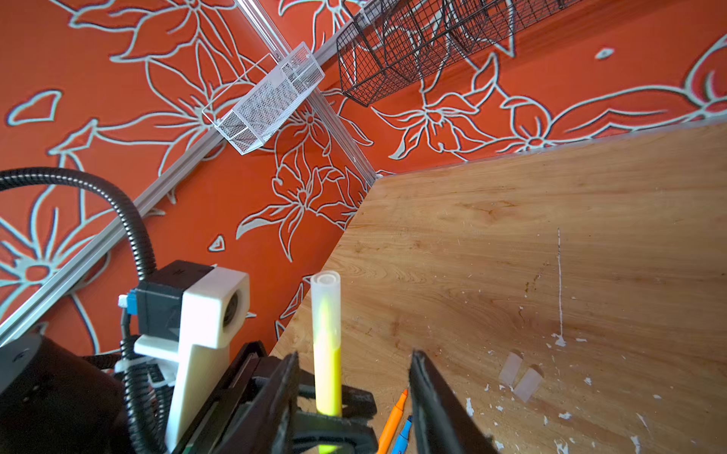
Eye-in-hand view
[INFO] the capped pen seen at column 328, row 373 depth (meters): 0.139
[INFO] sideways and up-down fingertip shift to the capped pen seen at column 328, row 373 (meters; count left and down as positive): 0.013, 0.045
